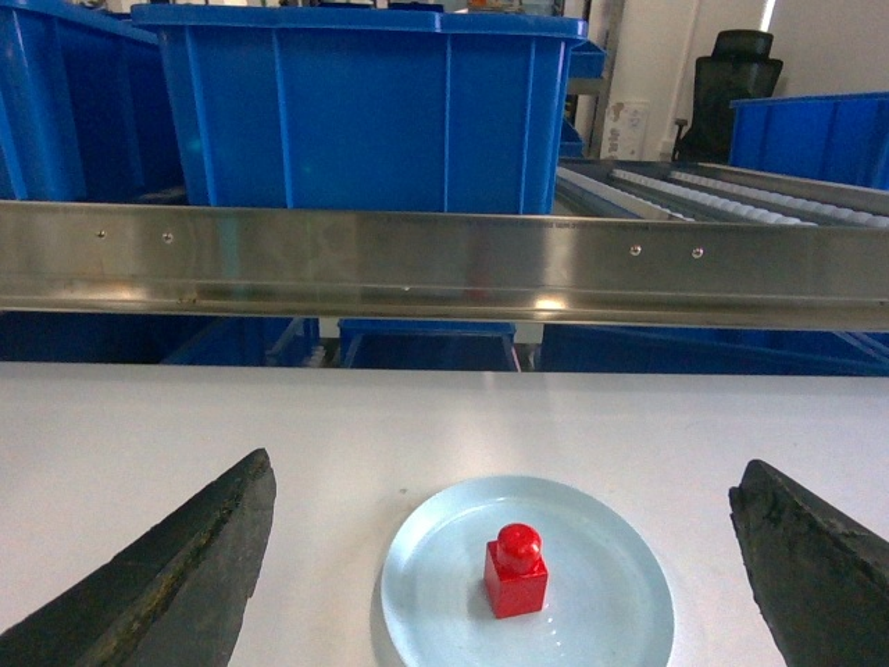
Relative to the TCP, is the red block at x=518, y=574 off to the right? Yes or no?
yes

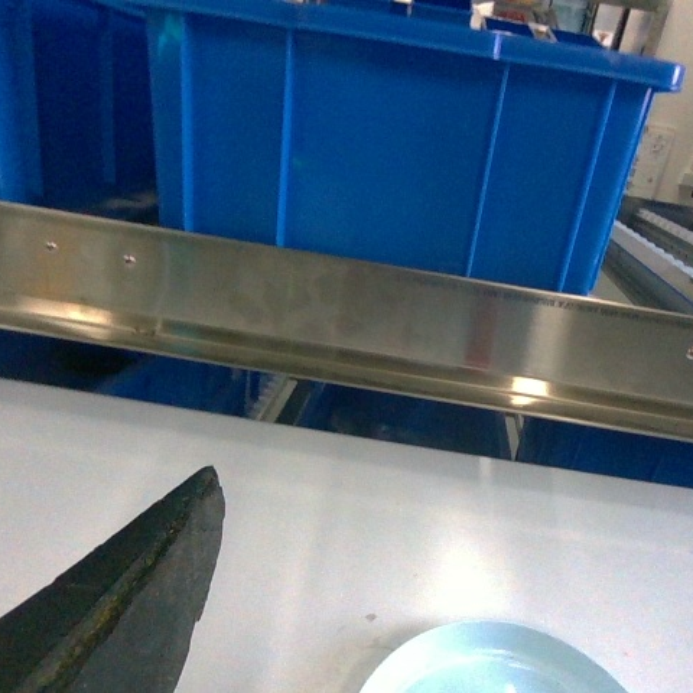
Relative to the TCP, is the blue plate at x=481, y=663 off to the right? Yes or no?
yes

